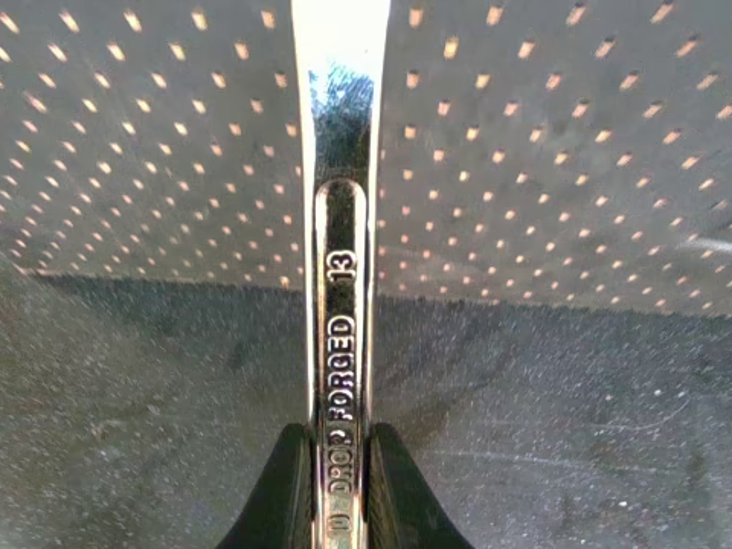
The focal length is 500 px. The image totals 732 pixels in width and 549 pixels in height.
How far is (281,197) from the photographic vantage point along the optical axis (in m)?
0.26

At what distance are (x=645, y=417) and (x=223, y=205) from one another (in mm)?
267

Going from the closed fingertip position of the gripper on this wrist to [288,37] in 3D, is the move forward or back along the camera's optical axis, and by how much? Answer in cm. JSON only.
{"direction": "forward", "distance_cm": 8.2}

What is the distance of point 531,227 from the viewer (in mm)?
263

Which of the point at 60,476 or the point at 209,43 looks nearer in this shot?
the point at 209,43

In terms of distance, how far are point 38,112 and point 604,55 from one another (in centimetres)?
23.8

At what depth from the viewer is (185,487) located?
283 millimetres

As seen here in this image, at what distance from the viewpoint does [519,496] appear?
0.28 m

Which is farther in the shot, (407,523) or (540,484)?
(540,484)

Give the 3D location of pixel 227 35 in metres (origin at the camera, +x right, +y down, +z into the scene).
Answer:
(-0.051, -0.088, 0.178)

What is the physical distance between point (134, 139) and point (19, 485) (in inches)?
8.97

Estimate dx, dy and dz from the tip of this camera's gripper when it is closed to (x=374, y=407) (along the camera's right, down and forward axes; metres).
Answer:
(0.012, 0.045, 0.205)

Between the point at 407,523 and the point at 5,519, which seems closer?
the point at 407,523

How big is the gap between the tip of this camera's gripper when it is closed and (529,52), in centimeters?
15.3

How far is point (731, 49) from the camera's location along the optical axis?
0.562 ft

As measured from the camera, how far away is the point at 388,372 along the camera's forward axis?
12.24 inches

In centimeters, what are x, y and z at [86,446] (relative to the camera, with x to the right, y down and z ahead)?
(-17.6, 10.8, 29.6)

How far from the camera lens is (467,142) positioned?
0.703 ft

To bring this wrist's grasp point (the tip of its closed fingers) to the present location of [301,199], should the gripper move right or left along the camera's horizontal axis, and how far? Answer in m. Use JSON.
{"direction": "left", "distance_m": 0.027}

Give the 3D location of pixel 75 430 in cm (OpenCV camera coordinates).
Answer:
(-18.6, 10.0, 30.0)

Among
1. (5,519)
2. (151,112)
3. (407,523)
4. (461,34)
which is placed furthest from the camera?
(5,519)

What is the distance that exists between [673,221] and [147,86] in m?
0.25

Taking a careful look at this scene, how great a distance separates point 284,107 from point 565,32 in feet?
0.35

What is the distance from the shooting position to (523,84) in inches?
7.38

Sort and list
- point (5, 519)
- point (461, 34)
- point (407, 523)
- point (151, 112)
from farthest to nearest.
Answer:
1. point (5, 519)
2. point (151, 112)
3. point (461, 34)
4. point (407, 523)

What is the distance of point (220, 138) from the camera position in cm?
22.4

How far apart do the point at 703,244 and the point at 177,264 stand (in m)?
0.30
